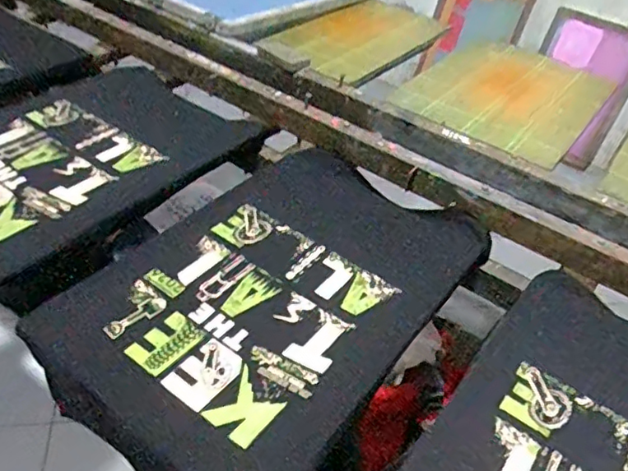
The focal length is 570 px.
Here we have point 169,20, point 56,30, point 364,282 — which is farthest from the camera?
point 169,20

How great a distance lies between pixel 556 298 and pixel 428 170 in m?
0.31

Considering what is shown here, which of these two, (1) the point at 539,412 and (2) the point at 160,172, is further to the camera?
(2) the point at 160,172

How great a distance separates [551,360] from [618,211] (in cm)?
29.5

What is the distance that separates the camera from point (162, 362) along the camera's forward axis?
2.254 feet

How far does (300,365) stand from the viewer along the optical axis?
717 millimetres

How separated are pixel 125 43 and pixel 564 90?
109.7 centimetres

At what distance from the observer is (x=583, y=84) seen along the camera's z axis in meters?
1.51

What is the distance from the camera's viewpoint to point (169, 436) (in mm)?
611

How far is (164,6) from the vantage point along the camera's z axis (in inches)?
57.93

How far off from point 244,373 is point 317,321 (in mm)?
136

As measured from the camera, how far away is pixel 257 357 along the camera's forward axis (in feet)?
2.35

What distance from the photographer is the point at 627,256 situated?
0.94 meters

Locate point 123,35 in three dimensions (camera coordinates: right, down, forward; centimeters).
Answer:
(-46.0, -48.1, 135.3)

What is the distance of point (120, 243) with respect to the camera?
93.3 centimetres

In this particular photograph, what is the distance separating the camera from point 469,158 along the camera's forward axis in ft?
3.72

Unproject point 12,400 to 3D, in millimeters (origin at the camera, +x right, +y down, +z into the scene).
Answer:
(-913, 501, 1626)

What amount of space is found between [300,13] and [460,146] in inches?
26.49

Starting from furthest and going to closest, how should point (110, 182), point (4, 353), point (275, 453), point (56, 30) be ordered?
point (4, 353) → point (56, 30) → point (110, 182) → point (275, 453)

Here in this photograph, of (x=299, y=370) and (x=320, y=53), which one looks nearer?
(x=299, y=370)

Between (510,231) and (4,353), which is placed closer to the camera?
(510,231)

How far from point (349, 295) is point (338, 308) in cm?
3.1

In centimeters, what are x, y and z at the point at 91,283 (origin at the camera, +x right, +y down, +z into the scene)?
(-36.6, 8.0, 90.2)
